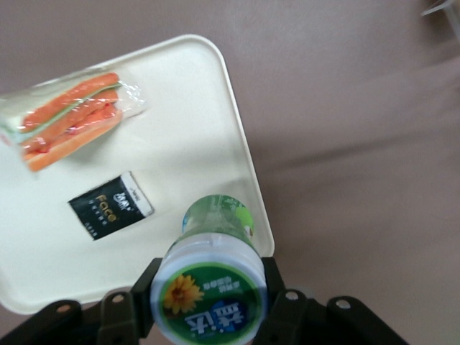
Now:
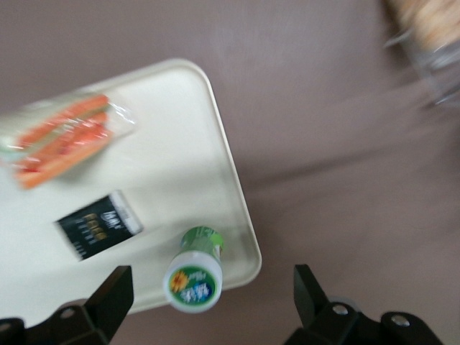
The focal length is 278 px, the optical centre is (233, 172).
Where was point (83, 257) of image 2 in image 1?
[94, 238]
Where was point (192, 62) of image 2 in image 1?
[205, 36]
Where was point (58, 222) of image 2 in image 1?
[70, 203]
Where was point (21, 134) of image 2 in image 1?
[27, 113]
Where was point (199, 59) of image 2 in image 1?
[212, 33]
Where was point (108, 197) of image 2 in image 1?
[119, 178]
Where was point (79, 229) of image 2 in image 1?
[91, 210]
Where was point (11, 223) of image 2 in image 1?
[27, 202]
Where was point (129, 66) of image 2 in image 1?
[139, 41]
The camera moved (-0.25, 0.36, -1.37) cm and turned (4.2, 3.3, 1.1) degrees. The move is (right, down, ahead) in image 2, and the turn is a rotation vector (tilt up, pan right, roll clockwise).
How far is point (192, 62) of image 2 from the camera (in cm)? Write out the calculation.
Same point in image 1: (205, 36)
Lens distortion: small
Corrected for the turn = (205, 36) rotated by (-4.2, -3.3, -1.1) degrees = (188, 60)
Disparity in x = 188 − 192 = -4 px, too small to triangulate
Depth ≈ 29.1 cm
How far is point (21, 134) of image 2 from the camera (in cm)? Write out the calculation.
Same point in image 1: (27, 113)
Lens distortion: small
Corrected for the turn = (27, 113) rotated by (-4.2, -3.3, -1.1) degrees = (3, 136)
Disparity in x = 3 − 21 = -18 px
Pixels from centre = 3 − 233 = -230 px
Depth = (focal length × move right − pixels from centre × move ahead) ÷ disparity = (278 × (-0.25) − (-230) × (-1.37)) ÷ (-18) = (-69.5 − 315.1) ÷ (-18) = -384.6 ÷ (-18) = 21.4 cm
